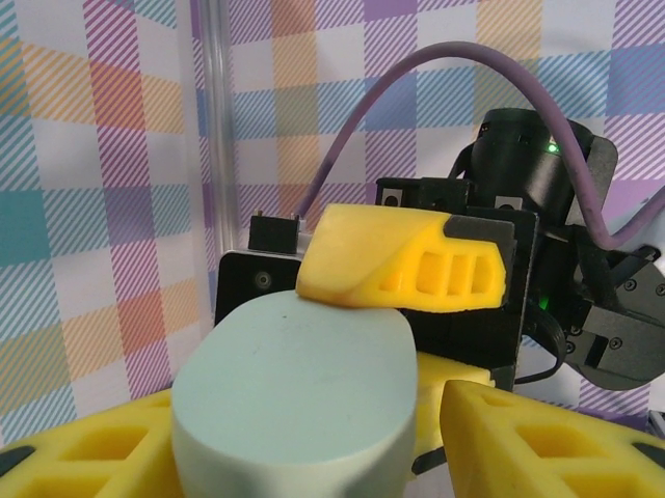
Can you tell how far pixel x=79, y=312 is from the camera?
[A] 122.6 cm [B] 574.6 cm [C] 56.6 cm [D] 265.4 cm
[C] 56.6 cm

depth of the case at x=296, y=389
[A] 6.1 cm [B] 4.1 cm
[A] 6.1 cm

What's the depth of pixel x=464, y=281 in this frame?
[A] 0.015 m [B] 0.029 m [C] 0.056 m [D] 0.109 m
[D] 0.109 m

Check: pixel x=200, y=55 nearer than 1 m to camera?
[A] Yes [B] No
[A] Yes

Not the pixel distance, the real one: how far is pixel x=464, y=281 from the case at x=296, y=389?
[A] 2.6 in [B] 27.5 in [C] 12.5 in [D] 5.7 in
[A] 2.6 in

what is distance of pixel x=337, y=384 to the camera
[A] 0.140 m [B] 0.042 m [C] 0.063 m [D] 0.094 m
[C] 0.063 m

